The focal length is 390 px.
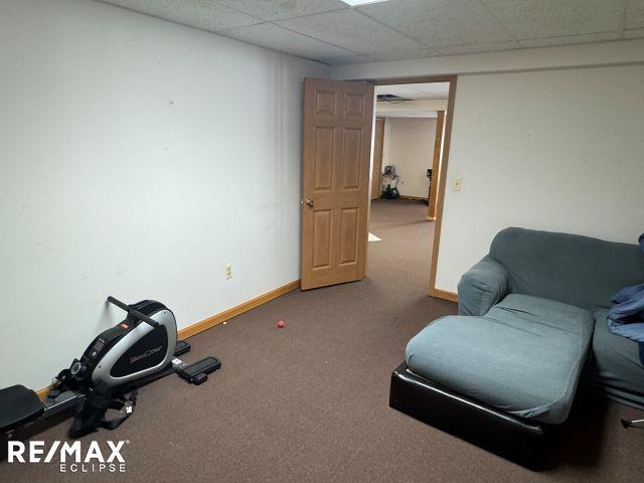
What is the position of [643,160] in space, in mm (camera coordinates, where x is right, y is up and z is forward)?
(2271, 572, 2787)

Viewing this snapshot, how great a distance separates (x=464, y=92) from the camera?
11.1 ft

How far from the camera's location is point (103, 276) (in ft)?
7.96

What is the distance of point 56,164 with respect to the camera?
212 cm

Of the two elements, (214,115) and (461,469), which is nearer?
(461,469)

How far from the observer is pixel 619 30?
7.92ft

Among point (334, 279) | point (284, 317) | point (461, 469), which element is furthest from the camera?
point (334, 279)

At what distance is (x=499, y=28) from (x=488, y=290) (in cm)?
167

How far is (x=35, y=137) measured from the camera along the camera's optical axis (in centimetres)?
202

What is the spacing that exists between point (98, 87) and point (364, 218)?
2642mm

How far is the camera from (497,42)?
281cm

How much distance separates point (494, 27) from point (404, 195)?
8.16m

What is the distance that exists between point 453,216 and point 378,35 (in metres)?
1.73

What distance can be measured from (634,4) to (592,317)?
5.83ft

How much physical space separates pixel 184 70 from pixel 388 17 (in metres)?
1.37

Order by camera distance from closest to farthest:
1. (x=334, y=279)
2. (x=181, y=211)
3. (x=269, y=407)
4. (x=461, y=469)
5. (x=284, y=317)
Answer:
1. (x=461, y=469)
2. (x=269, y=407)
3. (x=181, y=211)
4. (x=284, y=317)
5. (x=334, y=279)

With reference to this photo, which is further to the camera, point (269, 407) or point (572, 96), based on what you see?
point (572, 96)

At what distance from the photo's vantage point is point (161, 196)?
8.79 ft

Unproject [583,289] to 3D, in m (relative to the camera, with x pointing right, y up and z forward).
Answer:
(1.80, -0.33, 2.72)

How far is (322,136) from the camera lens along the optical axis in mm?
3676

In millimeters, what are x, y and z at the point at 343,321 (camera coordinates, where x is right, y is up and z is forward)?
(182, -671, 3312)

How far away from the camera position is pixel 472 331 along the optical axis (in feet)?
7.24
